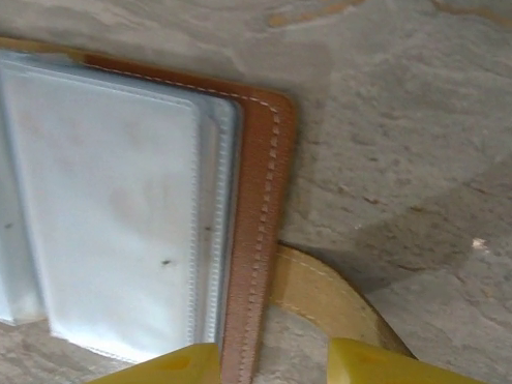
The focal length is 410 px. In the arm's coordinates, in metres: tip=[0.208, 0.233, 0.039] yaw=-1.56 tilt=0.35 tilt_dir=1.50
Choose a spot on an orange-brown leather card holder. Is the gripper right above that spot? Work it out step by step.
Orange-brown leather card holder: at (269, 112)
Going straight down, the gripper lands at: (302, 296)
Gap right in the picture ≈ -0.007 m
Gap up in the picture ≈ 0.053 m
Picture right, in the arm's axes = (cos(yaw), sin(yaw)) = (cos(-1.56), sin(-1.56)) = (0.011, -1.000)
Picture up, in the arm's axes = (-sin(yaw), cos(yaw)) = (1.000, 0.011)
Move = gap right * picture right + gap up * picture up = -0.007 * (0.011, -1.000) + 0.053 * (1.000, 0.011) = (0.053, 0.008) m
New position = tip + move = (0.208, 0.233) + (0.053, 0.008) = (0.261, 0.241) m
Distance to move = sqrt(0.053^2 + 0.008^2) = 0.054 m
Lined up (within 0.02 m)? 0.054 >= 0.02, so no
